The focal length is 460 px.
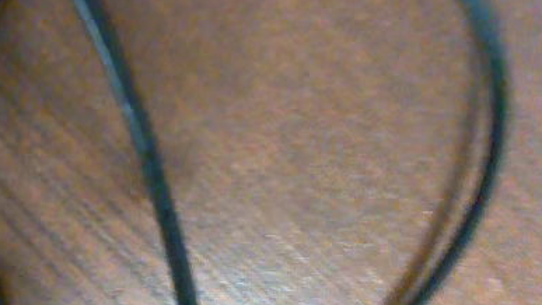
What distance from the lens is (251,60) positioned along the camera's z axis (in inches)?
5.06

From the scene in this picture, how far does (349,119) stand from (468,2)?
0.051m

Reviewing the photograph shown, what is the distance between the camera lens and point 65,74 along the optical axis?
0.371ft

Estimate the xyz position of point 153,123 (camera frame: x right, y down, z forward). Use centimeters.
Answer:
(-3.2, -0.8, 12.2)

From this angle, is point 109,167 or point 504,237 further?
point 504,237

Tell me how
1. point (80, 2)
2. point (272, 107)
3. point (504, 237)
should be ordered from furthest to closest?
point (504, 237) → point (272, 107) → point (80, 2)

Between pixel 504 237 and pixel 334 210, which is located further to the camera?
pixel 504 237

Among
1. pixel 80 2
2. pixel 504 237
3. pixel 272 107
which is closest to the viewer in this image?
pixel 80 2

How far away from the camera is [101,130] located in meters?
0.118

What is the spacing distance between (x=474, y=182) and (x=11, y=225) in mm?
145

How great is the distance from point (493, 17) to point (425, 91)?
31mm

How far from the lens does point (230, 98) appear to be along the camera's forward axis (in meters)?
0.128

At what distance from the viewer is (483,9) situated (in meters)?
0.149

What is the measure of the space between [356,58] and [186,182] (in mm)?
61

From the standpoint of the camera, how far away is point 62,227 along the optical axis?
0.390 feet

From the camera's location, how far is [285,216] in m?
0.140

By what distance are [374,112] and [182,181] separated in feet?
0.203

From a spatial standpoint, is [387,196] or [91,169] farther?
[387,196]

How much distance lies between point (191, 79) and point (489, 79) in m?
0.096

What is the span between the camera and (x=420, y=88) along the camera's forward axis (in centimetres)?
14.7

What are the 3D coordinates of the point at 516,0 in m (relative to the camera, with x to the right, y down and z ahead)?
(0.075, -0.047, 0.152)

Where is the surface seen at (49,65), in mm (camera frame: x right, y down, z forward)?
(-56, -22, 112)

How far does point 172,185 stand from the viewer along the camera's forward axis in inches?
5.00
